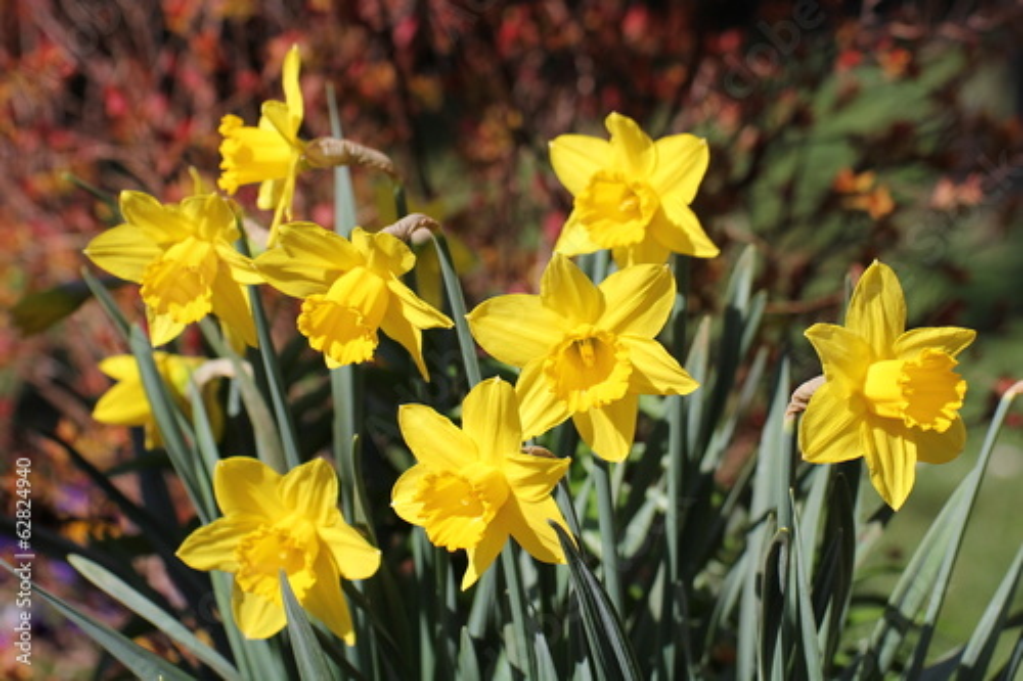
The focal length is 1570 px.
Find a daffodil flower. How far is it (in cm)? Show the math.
Pixel: (884, 389)
Endpoints: (878, 262), (893, 508)
Apparent size = √((893 - 878)² + (508 - 262)²) = 246 px
True size ≈ 8.4 cm
Distance = focal length × true size / apparent size = 1570 × 8.4 / 246 = 53.6 cm
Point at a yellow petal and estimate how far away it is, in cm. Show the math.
Pixel: (878, 309)
Endpoints: (876, 262), (880, 358)
Apparent size = √((880 - 876)² + (358 - 262)²) = 96 px
True size ≈ 3.3 cm
Distance = focal length × true size / apparent size = 1570 × 3.3 / 96 = 54.0 cm
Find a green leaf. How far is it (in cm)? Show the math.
Pixel: (152, 614)
Endpoints: (70, 555), (240, 677)
Apparent size = √((240 - 70)² + (677 - 555)²) = 209 px
True size ≈ 8.3 cm
Distance = focal length × true size / apparent size = 1570 × 8.3 / 209 = 62.3 cm
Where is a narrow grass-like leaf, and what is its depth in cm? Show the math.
Pixel: (600, 620)
Endpoints: (559, 526), (625, 679)
Apparent size = √((625 - 559)² + (679 - 526)²) = 167 px
True size ≈ 5.8 cm
Distance = focal length × true size / apparent size = 1570 × 5.8 / 167 = 54.5 cm
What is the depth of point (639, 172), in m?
0.609
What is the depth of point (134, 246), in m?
0.612
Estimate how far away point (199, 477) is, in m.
0.655
